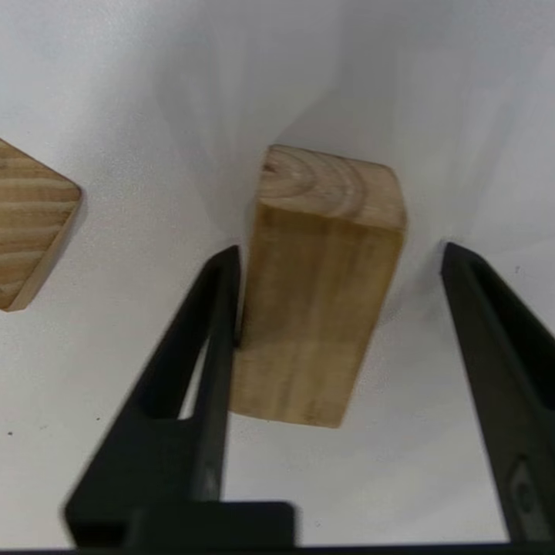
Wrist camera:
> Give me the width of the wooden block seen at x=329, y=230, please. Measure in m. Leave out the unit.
0.031
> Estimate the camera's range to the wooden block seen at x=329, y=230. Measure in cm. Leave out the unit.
10.4
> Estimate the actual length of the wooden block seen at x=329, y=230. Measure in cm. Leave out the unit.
7.1
